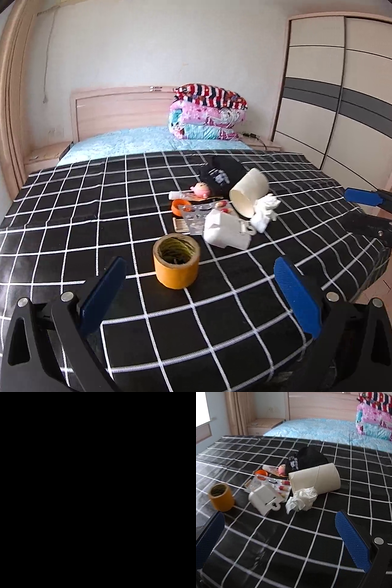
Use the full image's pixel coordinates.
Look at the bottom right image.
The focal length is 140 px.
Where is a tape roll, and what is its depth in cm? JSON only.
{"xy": [221, 497], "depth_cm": 23.1}
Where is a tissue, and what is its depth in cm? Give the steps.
Position in the image: (302, 499)
Edges: (286, 502), (316, 497)
Apparent size = sqrt((316 - 286)^2 + (502 - 497)^2) = 30 px
True size: about 5.1 cm
Depth = focal length * true size / apparent size = 140 * 5.1 / 30 = 23.8 cm
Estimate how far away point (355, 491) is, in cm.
25.8
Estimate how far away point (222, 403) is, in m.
1.459
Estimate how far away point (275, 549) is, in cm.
18.4
